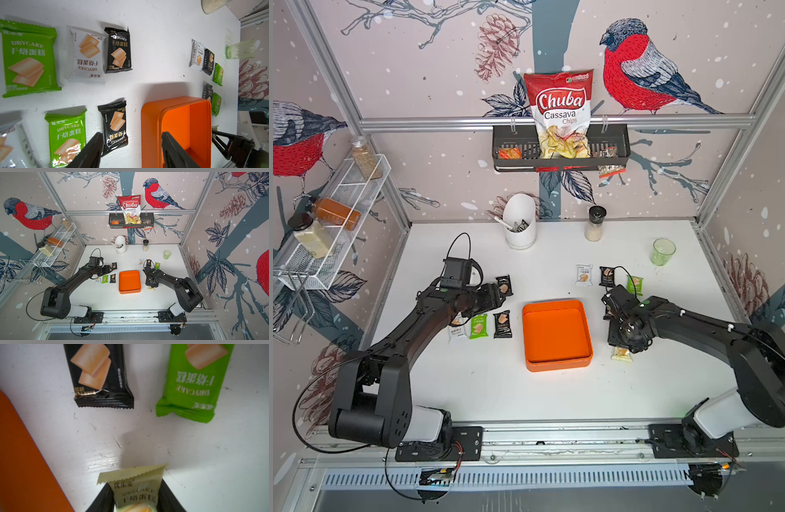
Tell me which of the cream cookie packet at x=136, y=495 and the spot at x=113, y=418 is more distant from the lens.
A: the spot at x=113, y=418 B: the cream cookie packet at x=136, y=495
A: the spot at x=113, y=418
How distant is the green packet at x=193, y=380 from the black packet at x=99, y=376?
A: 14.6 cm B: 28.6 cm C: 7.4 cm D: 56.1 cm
C: 7.4 cm
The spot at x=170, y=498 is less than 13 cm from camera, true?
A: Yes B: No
A: Yes
